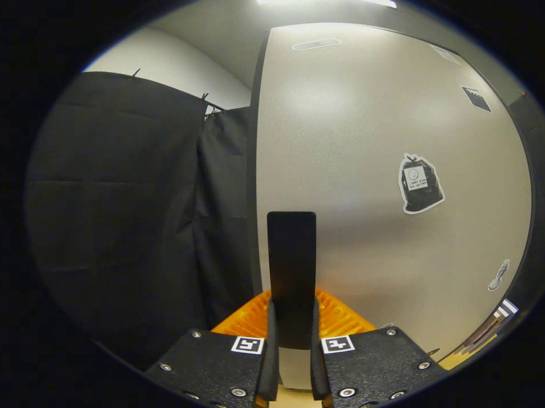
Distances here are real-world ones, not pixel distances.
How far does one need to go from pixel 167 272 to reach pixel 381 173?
90.8 centimetres

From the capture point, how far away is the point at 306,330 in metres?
0.110

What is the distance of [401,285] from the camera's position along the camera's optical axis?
0.382ft

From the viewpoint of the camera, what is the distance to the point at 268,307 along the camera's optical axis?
0.113m

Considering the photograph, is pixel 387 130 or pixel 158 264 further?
pixel 158 264

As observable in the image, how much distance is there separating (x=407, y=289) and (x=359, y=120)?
180 mm

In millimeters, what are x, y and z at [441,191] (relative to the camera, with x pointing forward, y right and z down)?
(104, 142, -14)

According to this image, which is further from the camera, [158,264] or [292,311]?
[158,264]

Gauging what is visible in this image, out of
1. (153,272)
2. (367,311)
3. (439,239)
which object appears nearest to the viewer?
(439,239)

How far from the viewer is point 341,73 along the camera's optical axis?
0.131 metres

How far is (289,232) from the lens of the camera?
0.118 meters

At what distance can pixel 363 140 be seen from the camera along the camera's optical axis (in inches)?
5.09

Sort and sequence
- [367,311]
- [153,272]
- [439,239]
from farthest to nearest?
[153,272], [367,311], [439,239]

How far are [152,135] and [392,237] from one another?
97.9cm

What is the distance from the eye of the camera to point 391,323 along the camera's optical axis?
0.117 metres

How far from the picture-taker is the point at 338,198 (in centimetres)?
13.8

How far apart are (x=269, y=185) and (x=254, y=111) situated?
9.3 cm

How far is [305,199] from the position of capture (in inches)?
5.80

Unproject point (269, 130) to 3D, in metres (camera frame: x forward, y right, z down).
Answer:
(0.160, -0.004, -0.079)

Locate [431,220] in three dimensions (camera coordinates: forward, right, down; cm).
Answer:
(10.8, 13.0, 1.5)

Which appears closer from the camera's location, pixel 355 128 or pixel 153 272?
pixel 355 128

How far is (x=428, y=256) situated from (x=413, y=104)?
16.1cm

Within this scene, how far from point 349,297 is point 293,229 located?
3.81 inches
